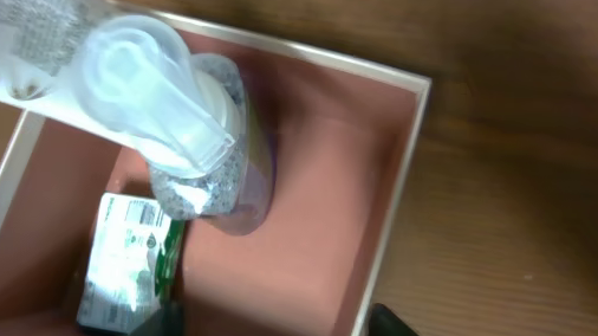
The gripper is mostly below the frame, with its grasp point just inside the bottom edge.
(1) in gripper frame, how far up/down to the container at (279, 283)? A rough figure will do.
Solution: down 9 centimeters
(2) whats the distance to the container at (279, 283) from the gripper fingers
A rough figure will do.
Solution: approximately 16 centimeters
